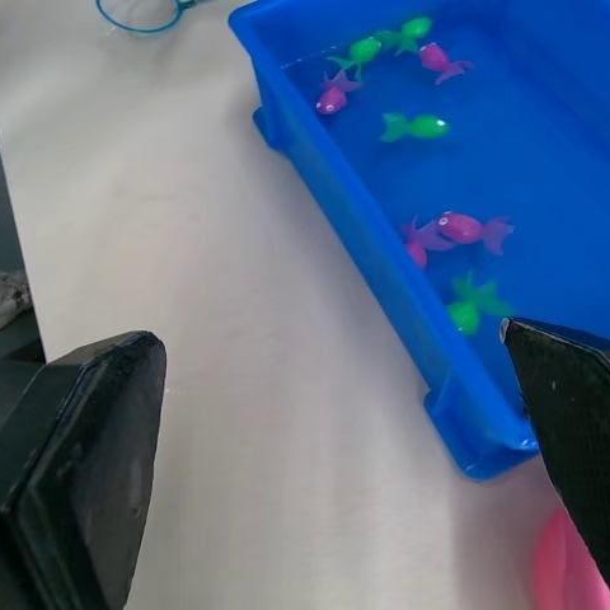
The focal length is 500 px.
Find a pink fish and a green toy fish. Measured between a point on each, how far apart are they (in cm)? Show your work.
Pink fish: at (433, 56), depth ≈ 32.1 cm
Green toy fish: at (403, 41), depth ≈ 32.6 cm
Gap across the image ≈ 2.2 cm
Depth gap = 32.6 - 32.1 = 0.5 cm
Distance = √(gap across the image² + depth gap²) = √(2.2² + 0.5²) = 2.3 cm
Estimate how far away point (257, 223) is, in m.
0.315
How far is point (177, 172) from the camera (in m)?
0.345
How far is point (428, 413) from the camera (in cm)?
24.3
